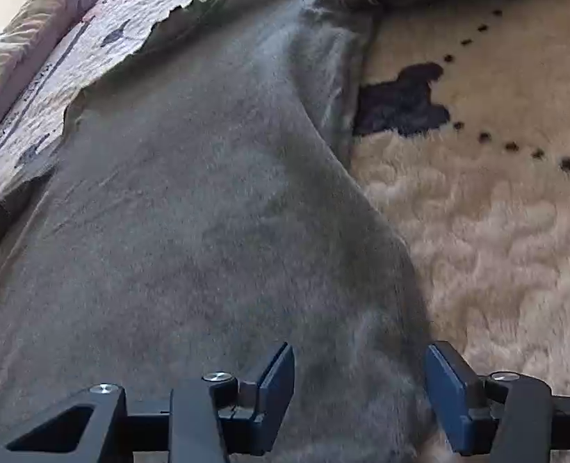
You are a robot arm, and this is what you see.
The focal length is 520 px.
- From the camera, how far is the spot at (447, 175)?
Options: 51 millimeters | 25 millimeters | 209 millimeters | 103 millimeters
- 209 millimeters
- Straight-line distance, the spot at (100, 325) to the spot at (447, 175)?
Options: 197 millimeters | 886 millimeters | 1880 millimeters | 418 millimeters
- 197 millimeters
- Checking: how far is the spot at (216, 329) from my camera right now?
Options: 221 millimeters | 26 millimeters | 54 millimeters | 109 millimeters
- 221 millimeters
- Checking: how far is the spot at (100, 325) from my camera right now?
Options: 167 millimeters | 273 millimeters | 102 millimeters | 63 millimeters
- 273 millimeters
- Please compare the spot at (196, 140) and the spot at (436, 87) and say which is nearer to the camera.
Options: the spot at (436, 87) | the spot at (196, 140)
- the spot at (436, 87)
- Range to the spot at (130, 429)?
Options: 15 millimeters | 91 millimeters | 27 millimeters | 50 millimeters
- 91 millimeters
